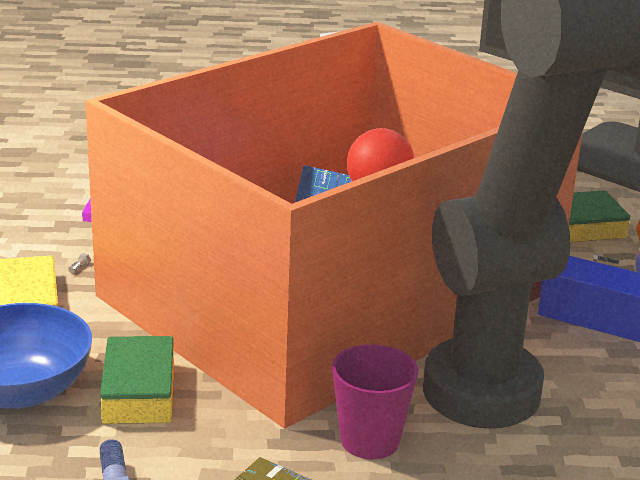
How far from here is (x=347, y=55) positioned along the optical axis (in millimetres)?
1438

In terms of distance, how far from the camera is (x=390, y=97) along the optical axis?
147.3 centimetres

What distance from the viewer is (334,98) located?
1.45 metres

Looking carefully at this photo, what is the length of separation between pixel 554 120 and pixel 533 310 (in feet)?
1.30

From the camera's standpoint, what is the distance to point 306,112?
1.43 metres

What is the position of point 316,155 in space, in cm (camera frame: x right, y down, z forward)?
(-0.4, -9.8, 146.5)

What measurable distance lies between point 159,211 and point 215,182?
0.10m

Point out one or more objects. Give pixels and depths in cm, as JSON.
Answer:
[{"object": "bolt", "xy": [112, 460], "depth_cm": 104.7}, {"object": "cup", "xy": [369, 410], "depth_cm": 106.5}]

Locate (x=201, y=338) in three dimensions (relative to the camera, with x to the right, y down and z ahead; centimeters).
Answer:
(-11.2, 9.3, 119.2)

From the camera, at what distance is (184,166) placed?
112.5 centimetres

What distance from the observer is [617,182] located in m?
1.61

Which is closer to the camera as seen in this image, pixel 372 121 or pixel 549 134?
pixel 549 134

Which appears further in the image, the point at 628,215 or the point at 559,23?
the point at 628,215

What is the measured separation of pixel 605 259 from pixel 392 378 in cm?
41.4

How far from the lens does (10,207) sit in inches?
58.80

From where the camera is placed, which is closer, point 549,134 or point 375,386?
point 549,134

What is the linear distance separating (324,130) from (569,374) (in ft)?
1.38

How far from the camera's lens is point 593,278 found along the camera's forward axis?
1.29 metres
